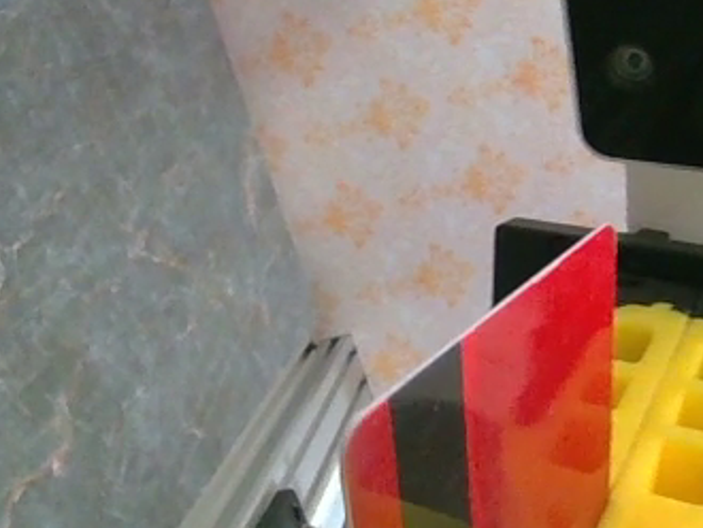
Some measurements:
Pixel <229, 256> lies at roughly 0.565 m from the camera.
Between pixel <56, 490> and pixel <250, 235>, the one that lies farther from the camera is pixel <250, 235>.
In camera coordinates, pixel <237, 130> has a depth of 0.621 m.
The depth gap between pixel <395, 454> and the farther pixel <561, 446> is 0.028 m.
Pixel <442, 394> appears at a camera distance of 0.074 m.
